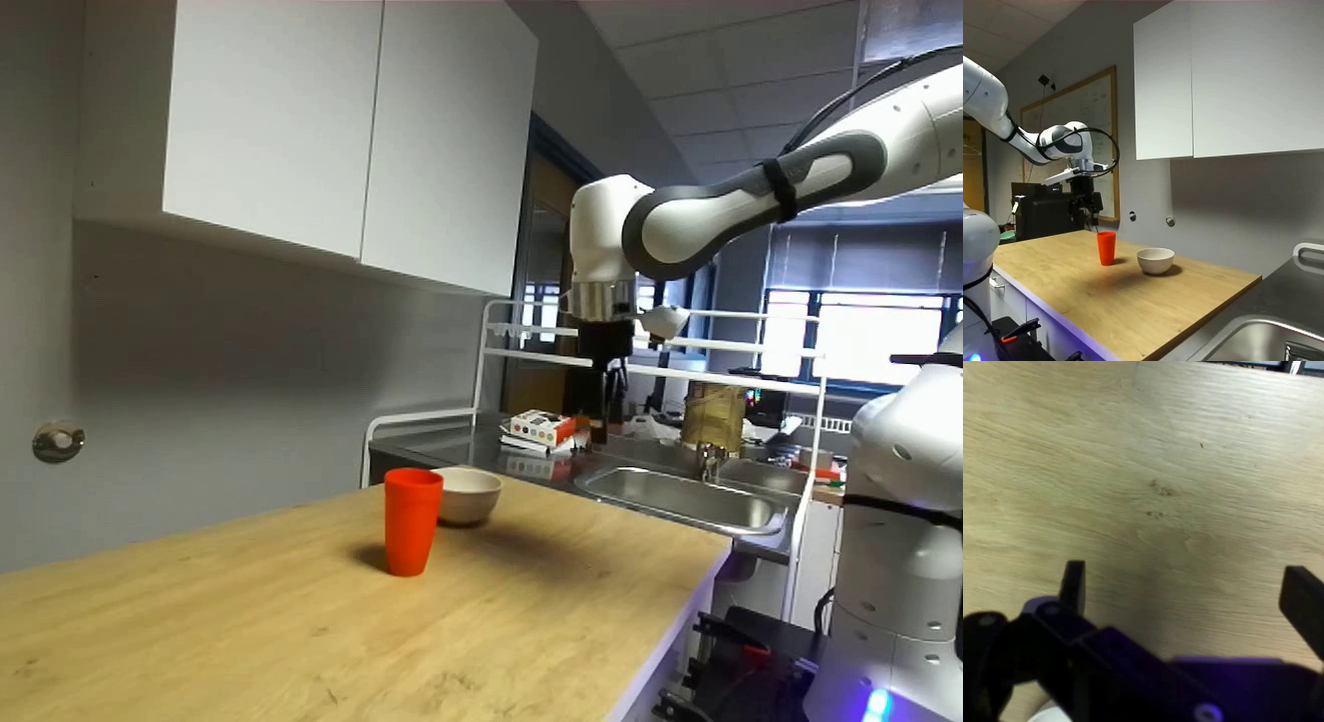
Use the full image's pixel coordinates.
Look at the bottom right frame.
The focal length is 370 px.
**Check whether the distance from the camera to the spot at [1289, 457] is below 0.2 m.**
no

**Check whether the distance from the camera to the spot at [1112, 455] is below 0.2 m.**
no

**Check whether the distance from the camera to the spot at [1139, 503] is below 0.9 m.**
yes

